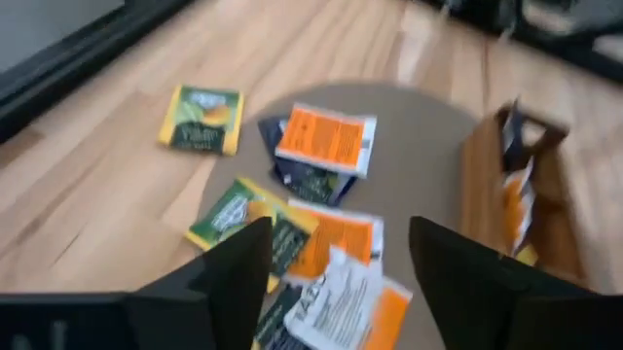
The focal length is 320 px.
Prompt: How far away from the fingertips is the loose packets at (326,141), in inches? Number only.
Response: 7.3

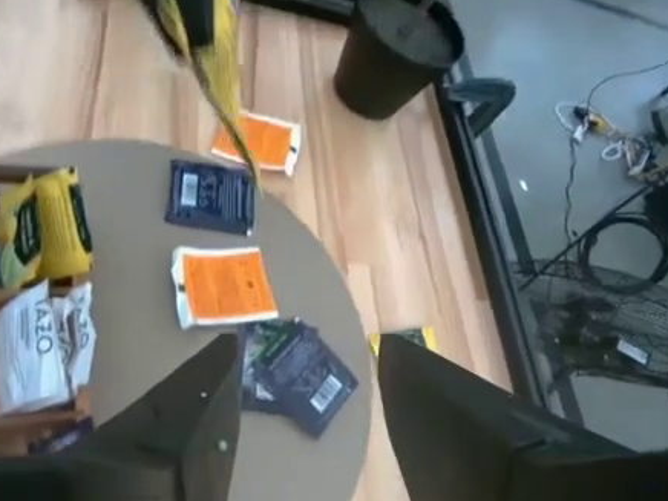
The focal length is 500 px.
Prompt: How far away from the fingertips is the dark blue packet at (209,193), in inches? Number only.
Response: 13.3

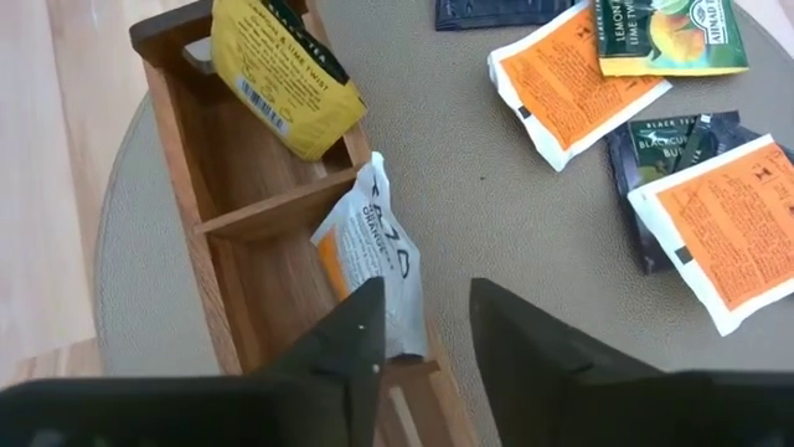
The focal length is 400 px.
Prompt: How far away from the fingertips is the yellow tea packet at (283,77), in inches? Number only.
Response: 3.8

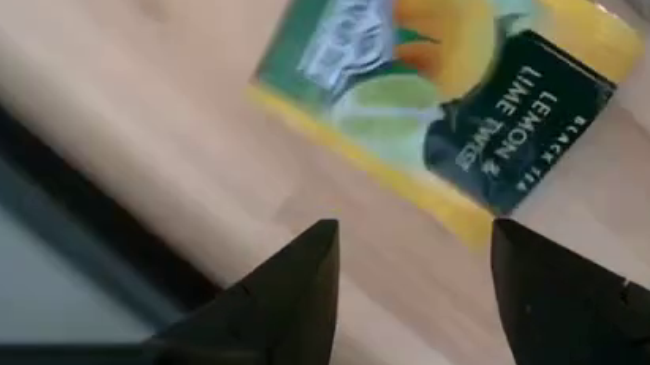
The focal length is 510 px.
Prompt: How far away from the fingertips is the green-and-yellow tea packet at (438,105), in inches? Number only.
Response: 1.4

